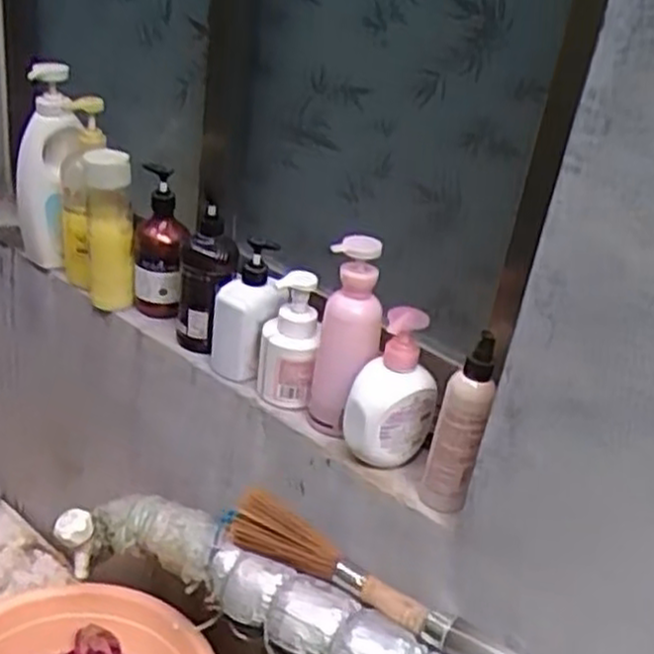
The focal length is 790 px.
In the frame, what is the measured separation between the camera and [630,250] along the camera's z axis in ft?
1.841

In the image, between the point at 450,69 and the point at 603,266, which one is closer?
the point at 603,266

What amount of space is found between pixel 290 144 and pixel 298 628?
554 mm

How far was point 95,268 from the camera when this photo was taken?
108.0cm

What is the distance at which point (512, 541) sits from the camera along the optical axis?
29.23 inches

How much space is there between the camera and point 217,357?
0.979m

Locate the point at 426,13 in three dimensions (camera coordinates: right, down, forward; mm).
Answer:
(98, -309, 771)

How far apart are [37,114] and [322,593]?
73.6 cm

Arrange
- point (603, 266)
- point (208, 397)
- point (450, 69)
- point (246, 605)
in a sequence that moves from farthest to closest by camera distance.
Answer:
point (208, 397) > point (246, 605) > point (450, 69) > point (603, 266)

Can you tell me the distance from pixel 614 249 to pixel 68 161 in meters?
0.745

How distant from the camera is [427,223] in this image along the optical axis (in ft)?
2.809

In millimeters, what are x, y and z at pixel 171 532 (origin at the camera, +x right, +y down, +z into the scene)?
(-191, 253, 972)

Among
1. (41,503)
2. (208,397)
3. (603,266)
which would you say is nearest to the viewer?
(603,266)

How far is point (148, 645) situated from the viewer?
3.637ft

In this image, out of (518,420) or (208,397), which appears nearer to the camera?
(518,420)

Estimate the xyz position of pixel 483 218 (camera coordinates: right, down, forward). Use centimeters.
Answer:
(16.2, -11.3, 81.1)

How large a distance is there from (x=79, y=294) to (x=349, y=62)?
0.516 m

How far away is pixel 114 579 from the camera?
113.5 centimetres

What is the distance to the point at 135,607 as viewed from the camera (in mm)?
1119

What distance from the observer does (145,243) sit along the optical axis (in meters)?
1.046

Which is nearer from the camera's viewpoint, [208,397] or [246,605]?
[246,605]

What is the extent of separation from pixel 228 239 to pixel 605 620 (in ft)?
1.941

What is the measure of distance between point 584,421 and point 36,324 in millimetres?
881
